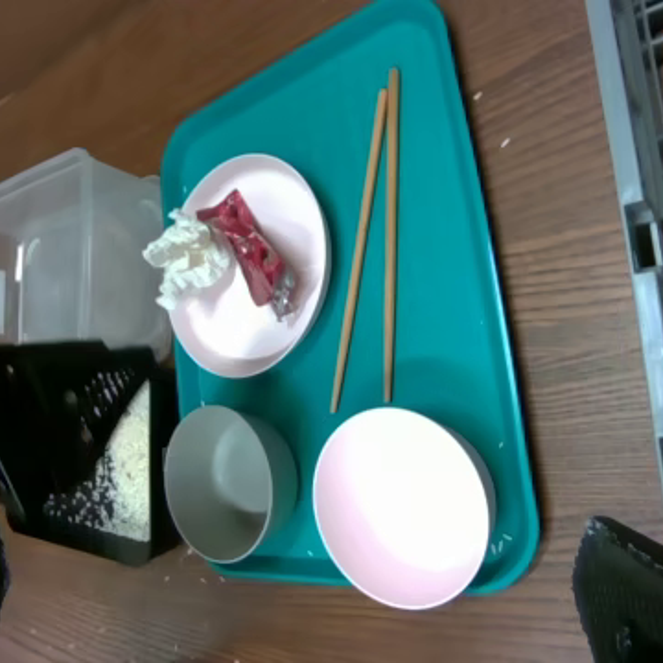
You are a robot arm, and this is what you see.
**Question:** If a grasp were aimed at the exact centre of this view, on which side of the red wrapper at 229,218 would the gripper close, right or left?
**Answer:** right

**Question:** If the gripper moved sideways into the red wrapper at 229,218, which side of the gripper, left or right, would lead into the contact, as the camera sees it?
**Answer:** left

